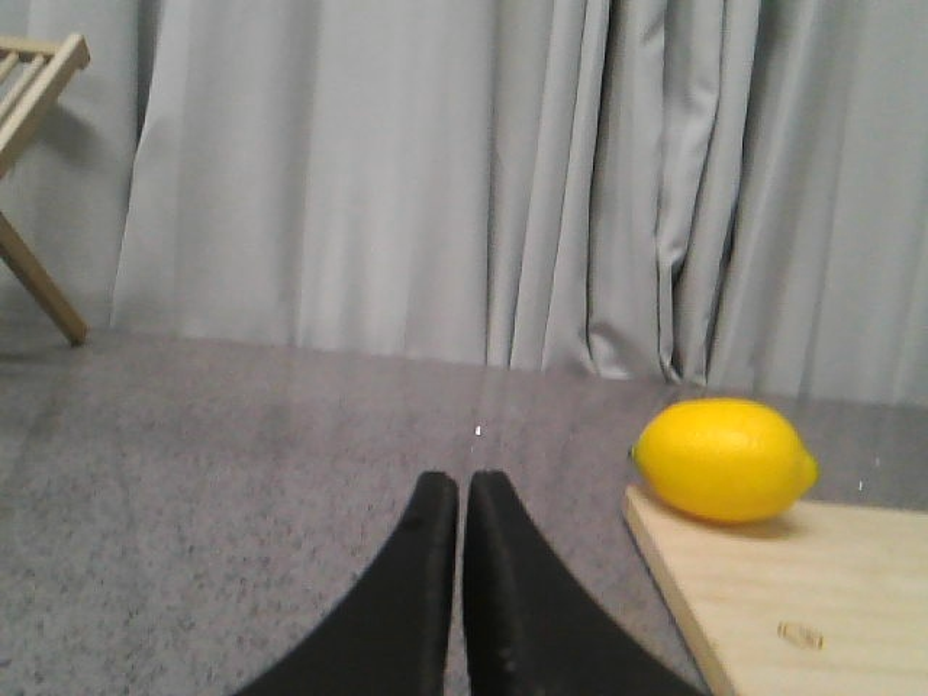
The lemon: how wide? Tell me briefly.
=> About 7.5 centimeters.
